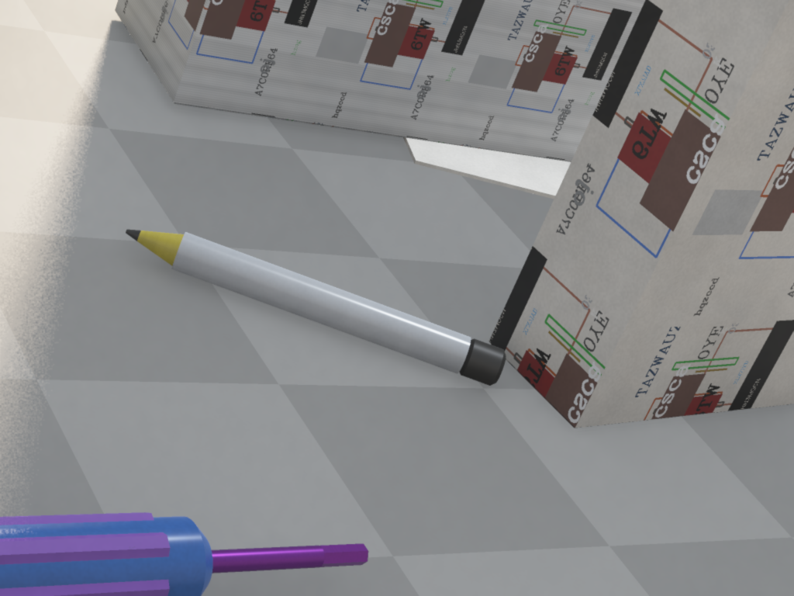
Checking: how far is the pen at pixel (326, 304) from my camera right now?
0.407 m
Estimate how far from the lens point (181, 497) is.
0.335 m
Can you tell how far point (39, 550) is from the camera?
0.280 m
